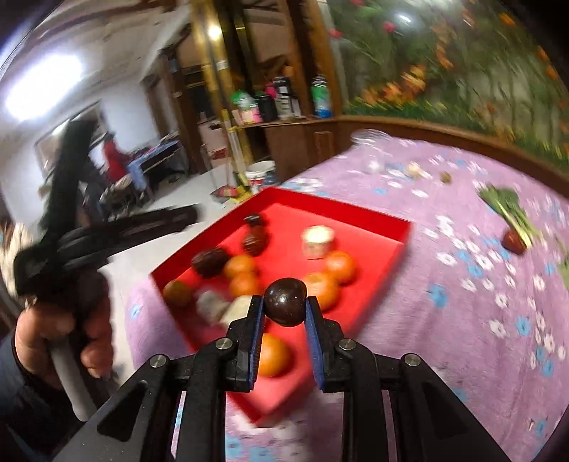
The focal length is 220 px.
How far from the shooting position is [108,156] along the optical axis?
2385mm

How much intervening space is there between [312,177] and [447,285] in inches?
13.47

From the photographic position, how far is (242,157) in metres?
2.09

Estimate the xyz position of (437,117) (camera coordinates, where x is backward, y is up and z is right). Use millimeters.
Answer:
(-868, 750, 920)

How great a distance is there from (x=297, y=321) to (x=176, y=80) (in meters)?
4.05

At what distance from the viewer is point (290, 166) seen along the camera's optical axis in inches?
66.86

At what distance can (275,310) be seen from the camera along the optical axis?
0.371 ft

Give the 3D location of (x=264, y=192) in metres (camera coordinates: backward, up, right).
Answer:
(-0.347, 0.086, -0.027)

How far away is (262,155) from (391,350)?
90.11 inches

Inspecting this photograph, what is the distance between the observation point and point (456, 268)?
0.641 feet

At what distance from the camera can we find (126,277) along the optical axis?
5.503ft

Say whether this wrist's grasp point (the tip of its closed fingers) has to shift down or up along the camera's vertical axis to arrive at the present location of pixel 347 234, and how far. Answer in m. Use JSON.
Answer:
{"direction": "up", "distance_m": 0.050}

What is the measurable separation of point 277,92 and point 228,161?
98.9 cm

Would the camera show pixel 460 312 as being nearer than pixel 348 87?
Yes

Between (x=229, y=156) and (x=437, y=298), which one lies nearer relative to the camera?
(x=437, y=298)

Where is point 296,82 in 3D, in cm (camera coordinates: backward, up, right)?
(-133.1, 124.8, 11.5)

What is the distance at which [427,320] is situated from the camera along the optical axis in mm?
163

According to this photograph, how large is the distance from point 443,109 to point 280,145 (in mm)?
1253

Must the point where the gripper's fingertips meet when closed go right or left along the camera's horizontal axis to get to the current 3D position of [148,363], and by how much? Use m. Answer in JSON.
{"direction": "left", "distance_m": 0.050}

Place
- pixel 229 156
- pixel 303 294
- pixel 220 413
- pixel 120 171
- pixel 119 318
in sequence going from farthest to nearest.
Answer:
pixel 120 171, pixel 229 156, pixel 119 318, pixel 303 294, pixel 220 413

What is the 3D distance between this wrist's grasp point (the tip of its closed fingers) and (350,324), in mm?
55

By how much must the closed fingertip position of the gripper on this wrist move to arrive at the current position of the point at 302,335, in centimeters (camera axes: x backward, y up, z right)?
(-5.2, -4.3, 1.7)

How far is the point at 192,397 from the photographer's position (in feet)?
0.16

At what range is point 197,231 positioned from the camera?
1.98 meters

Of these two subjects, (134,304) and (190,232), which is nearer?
(134,304)

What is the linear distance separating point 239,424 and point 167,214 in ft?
0.56

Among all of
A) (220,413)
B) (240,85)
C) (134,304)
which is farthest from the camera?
(240,85)
